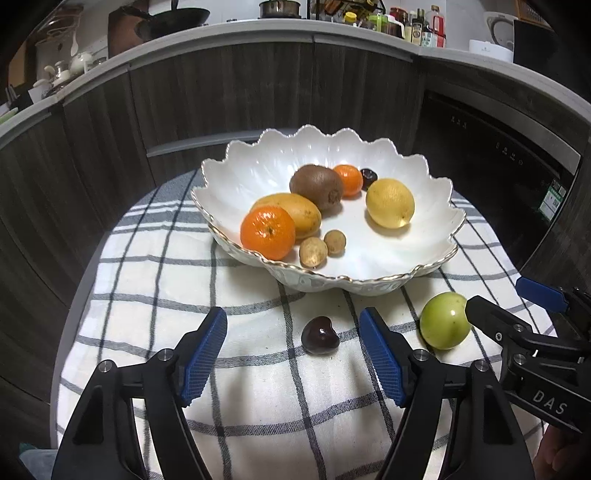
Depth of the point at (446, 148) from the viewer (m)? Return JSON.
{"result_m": 0.536}
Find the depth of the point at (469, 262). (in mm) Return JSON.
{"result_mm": 223}
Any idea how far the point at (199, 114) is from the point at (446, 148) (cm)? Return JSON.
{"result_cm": 79.1}
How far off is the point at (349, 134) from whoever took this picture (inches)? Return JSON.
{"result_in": 12.2}
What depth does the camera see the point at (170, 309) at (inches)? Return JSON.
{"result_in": 7.0}
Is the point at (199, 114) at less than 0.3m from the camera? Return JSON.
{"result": false}
